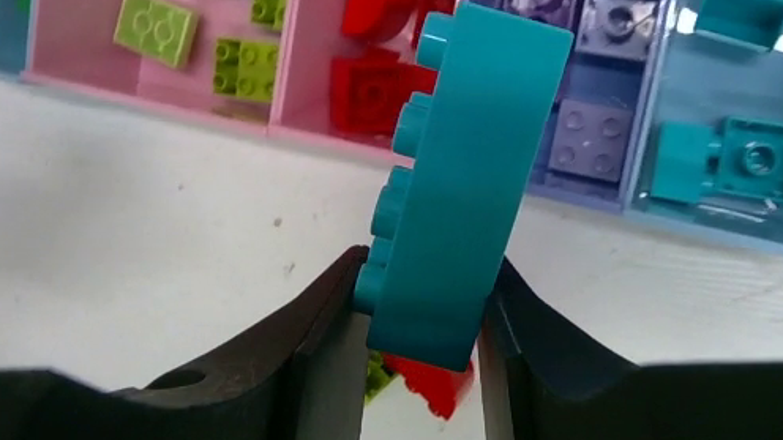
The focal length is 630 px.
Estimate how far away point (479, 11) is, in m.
0.10
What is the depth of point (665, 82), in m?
0.28
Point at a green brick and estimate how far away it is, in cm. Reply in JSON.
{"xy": [157, 29], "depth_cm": 34.2}
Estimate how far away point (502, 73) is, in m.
0.10
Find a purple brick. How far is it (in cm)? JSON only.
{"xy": [592, 133], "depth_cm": 27.2}
